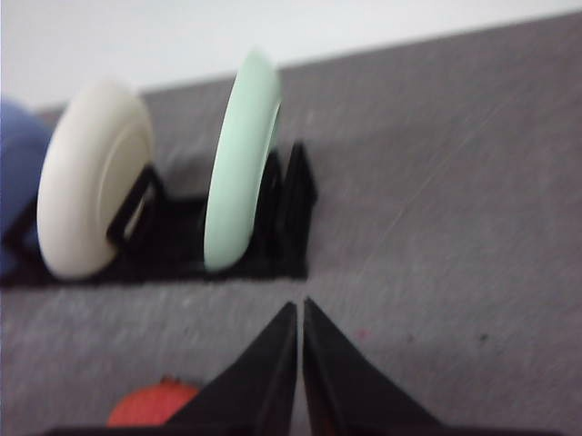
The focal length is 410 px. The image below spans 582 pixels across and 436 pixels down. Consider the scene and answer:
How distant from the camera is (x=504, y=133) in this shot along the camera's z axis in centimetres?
45.6

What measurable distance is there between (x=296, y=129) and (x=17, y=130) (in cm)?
32.0

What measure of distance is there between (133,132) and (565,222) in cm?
40.0

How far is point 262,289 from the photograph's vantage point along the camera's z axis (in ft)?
1.264

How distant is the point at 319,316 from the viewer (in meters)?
0.114

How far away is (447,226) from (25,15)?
78.5cm

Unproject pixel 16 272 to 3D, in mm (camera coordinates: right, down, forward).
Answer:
(-303, 60, 443)

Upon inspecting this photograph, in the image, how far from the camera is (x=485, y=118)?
0.481 metres

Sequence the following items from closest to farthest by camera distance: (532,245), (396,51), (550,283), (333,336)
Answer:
(333,336) < (550,283) < (532,245) < (396,51)

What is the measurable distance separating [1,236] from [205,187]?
0.215 metres

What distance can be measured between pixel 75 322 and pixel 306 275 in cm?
23.5

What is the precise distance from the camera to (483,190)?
40.6cm

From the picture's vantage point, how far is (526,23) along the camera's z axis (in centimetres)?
61.3

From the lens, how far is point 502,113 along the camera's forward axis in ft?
1.576

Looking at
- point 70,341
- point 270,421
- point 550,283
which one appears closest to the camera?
point 270,421

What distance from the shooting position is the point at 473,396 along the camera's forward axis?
280 mm

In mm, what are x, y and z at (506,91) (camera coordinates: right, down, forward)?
(254, -154, 507)

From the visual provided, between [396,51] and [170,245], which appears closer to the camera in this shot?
[170,245]

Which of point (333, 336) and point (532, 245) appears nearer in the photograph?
point (333, 336)

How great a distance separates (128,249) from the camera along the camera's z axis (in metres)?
0.406

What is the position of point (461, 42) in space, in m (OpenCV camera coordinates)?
(0.243, -0.261, 0.618)

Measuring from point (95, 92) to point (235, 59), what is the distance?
419 millimetres

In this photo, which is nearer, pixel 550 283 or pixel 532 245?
pixel 550 283
